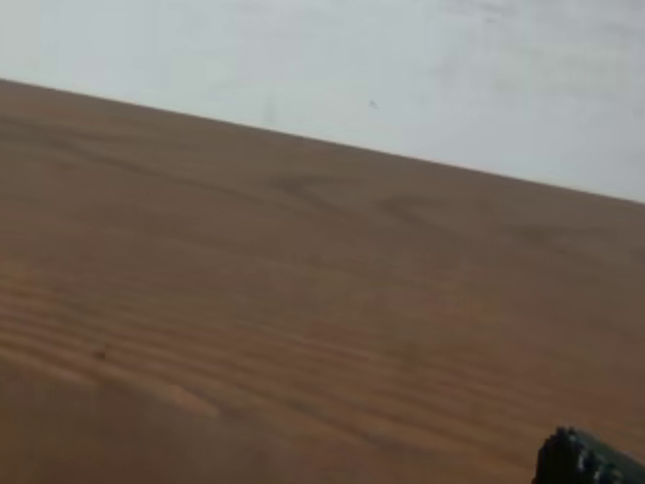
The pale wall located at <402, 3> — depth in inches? about 22.0 inches
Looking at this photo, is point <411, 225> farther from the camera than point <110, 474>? yes
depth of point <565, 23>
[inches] about 22.2 inches
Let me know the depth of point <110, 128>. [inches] about 21.8 inches
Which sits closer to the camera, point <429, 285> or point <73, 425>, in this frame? point <73, 425>
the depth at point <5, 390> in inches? about 11.8 inches
